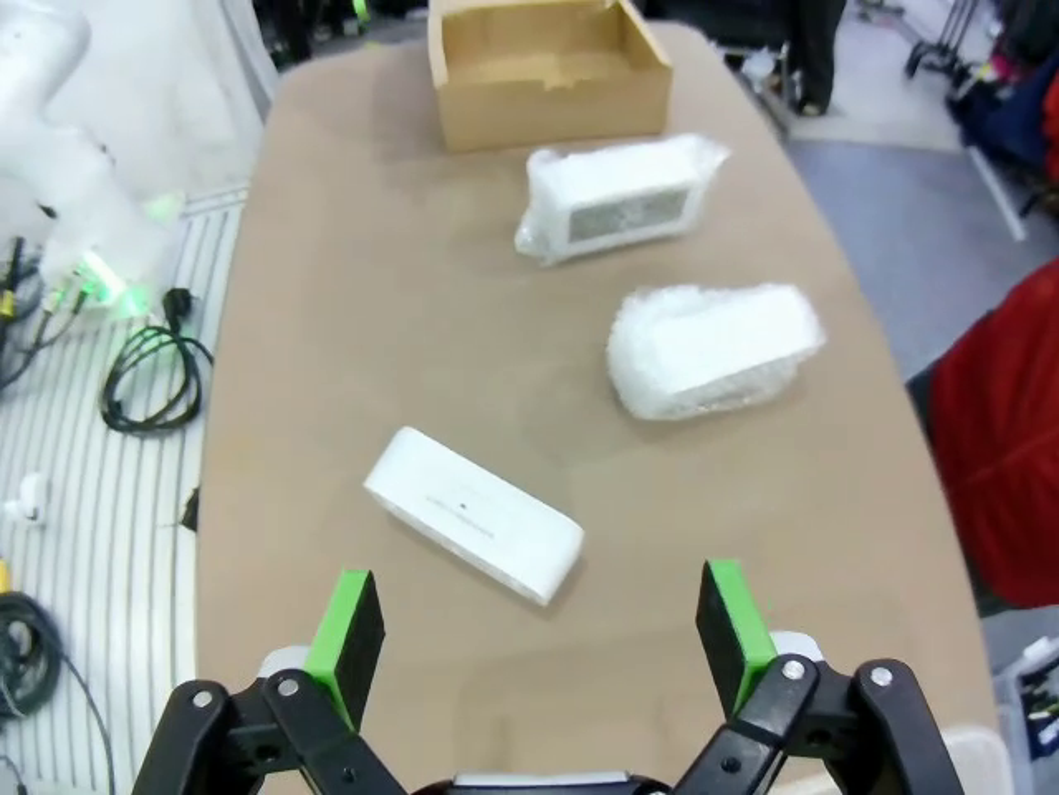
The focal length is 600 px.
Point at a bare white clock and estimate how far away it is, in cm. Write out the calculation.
Position in the image: (474, 514)
Edges: (377, 458), (569, 570)
Size in the image = √((569 - 377)² + (570 - 458)²) = 222 px
True size ≈ 13.6 cm
Distance from the camera = focal length × true size / size in the image = 600 × 13.6 / 222 = 36.8 cm
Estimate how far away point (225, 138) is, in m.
1.578
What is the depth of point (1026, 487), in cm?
43.5
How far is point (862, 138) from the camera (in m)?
2.004
